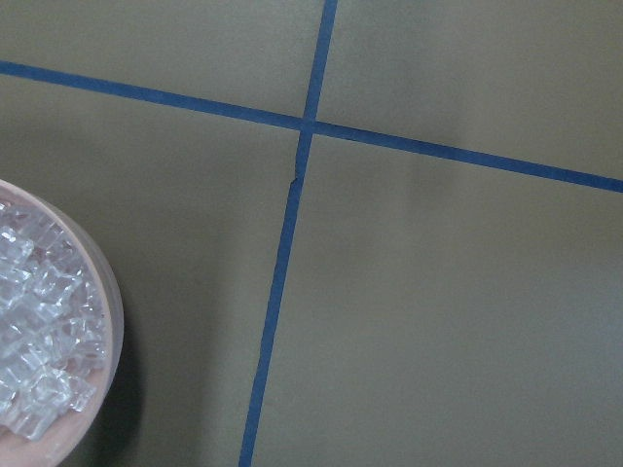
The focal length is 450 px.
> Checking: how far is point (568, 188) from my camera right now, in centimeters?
Around 36.7cm.
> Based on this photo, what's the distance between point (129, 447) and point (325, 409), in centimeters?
Straight line: 16.0cm.
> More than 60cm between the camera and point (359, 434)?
no
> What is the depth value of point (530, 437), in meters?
Depth: 0.372m.
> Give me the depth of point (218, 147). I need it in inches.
14.0in, roughly.
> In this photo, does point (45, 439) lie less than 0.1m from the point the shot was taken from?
no
